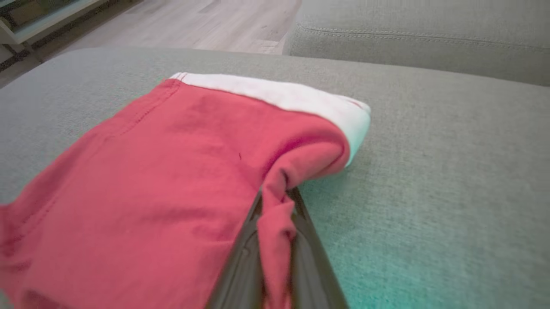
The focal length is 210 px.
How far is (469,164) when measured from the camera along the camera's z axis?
119 millimetres

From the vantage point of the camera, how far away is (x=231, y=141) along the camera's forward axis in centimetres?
11.9

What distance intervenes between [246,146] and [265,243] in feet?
0.20

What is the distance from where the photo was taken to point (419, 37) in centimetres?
30.5

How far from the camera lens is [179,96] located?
0.14 meters

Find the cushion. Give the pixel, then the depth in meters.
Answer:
(429, 215), 0.104 meters

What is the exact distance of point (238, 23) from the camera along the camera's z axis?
1196 mm

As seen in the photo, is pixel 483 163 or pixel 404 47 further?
pixel 404 47

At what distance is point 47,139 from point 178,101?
0.500ft

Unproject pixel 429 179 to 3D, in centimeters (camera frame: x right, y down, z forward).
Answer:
(8.6, 0.5, 11.6)

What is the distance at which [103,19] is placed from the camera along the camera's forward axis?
157.3 centimetres

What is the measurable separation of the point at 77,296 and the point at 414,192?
165mm

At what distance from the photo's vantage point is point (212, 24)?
123.7 cm

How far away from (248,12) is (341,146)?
153.2 centimetres

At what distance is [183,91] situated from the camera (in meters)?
0.14

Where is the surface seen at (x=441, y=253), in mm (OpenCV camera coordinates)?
(76, 37, 94)

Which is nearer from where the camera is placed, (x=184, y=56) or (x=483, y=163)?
(x=483, y=163)

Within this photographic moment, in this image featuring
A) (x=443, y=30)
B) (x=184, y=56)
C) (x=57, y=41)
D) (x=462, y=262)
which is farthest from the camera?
(x=57, y=41)
